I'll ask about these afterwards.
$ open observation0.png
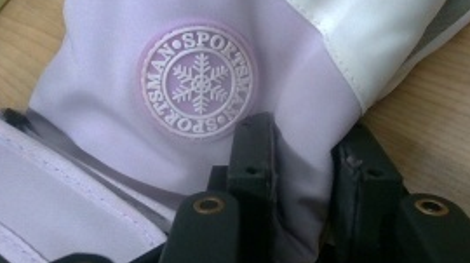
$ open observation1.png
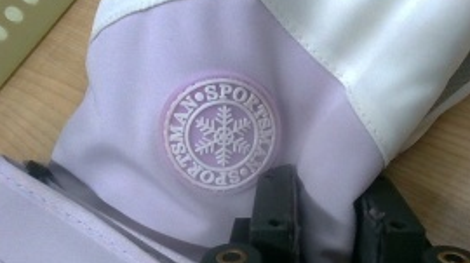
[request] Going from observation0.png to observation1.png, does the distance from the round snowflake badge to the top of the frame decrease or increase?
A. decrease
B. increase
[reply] B. increase
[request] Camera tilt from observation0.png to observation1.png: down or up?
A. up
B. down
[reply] A. up
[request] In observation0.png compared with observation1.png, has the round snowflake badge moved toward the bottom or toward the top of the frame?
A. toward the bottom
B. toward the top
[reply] B. toward the top
